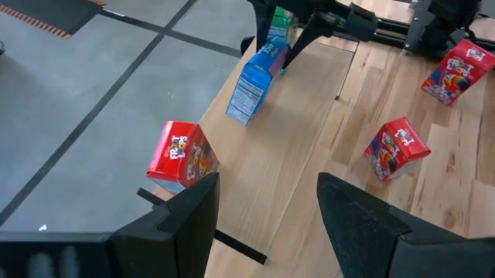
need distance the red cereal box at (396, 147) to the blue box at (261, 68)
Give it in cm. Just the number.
27.9
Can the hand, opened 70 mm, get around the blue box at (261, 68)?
Yep.
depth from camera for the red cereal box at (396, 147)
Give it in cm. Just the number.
41.8
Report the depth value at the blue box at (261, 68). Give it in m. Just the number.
0.299
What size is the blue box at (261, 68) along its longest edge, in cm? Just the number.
13.1
